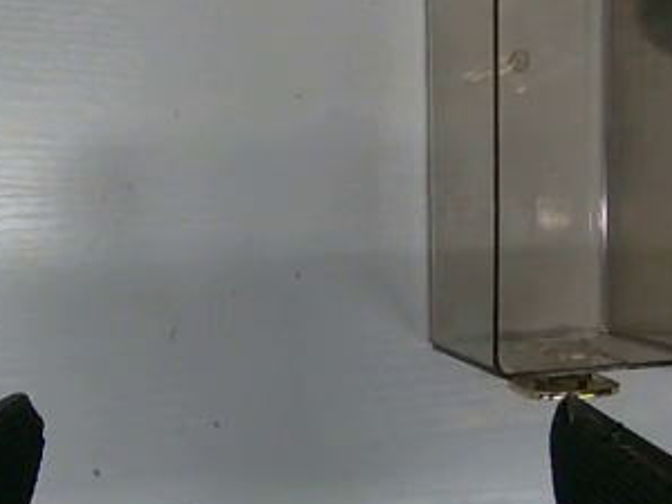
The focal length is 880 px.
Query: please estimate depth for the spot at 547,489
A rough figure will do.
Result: 0.36 m or so.
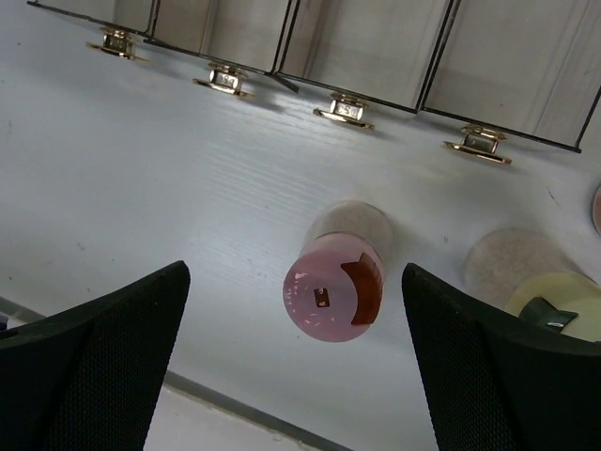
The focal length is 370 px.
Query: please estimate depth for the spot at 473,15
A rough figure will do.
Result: 0.23 m or so.
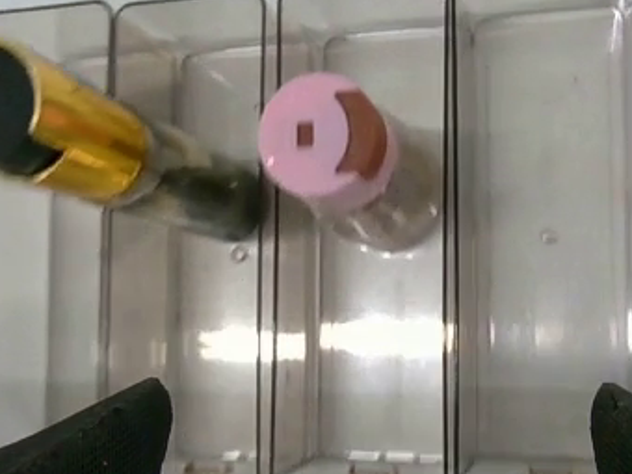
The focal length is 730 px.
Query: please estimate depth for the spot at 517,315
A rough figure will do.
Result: 0.35 m or so.
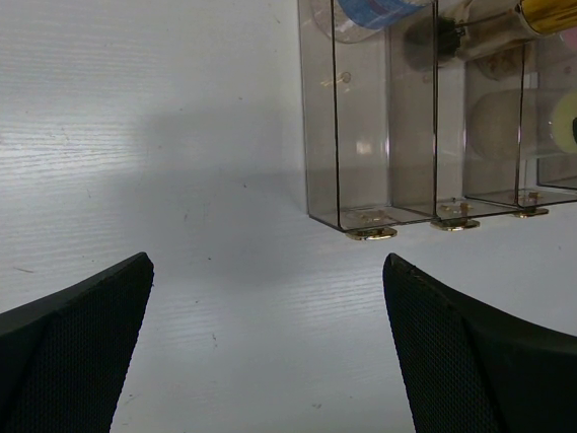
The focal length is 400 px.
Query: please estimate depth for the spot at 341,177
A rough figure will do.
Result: 0.33 m or so.
